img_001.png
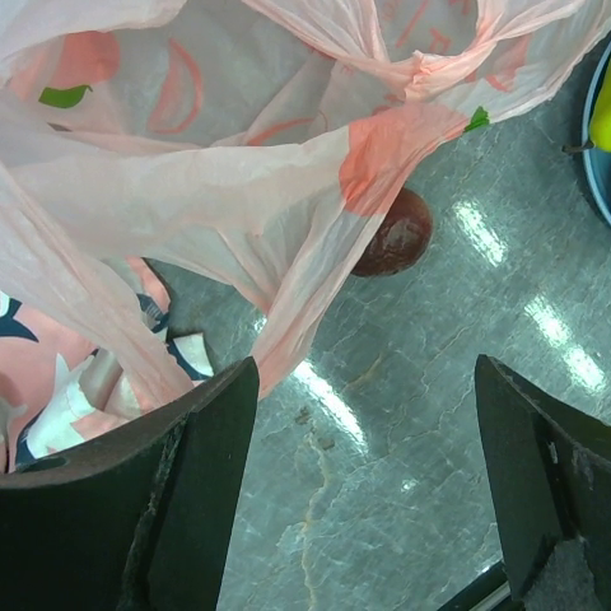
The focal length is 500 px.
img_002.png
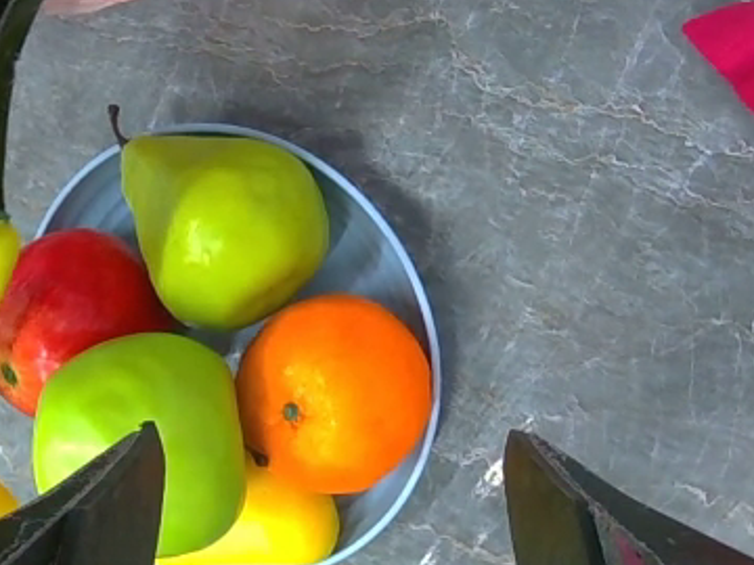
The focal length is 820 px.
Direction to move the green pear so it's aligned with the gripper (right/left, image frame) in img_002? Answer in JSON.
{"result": "right"}

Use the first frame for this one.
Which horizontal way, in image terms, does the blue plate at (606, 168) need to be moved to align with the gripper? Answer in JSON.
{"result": "left"}

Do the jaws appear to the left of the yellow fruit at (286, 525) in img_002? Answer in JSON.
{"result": false}

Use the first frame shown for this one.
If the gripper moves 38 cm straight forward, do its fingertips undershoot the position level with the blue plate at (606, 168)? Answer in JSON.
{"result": false}

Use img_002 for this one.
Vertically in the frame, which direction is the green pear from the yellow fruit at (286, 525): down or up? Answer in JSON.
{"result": "up"}

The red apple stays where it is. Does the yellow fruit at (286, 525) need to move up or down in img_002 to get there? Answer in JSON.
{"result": "up"}

